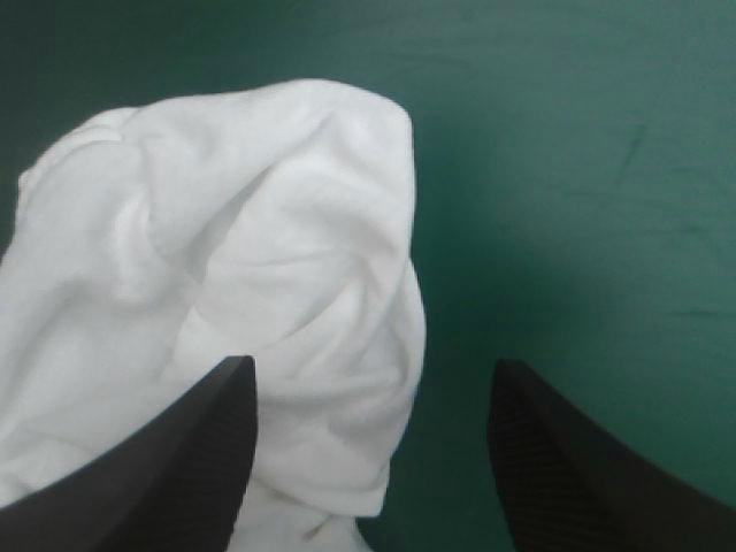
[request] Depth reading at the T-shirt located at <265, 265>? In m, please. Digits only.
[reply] 0.131
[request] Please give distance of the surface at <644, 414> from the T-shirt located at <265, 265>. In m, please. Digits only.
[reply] 0.103
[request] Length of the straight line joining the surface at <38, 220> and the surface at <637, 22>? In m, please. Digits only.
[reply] 0.142
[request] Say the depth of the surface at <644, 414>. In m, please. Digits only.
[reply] 0.147
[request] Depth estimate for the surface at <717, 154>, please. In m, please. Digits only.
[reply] 0.134
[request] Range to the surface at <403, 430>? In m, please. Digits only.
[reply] 0.140
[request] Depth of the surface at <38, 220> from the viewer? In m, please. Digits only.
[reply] 0.128
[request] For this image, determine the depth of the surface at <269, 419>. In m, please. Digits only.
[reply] 0.134
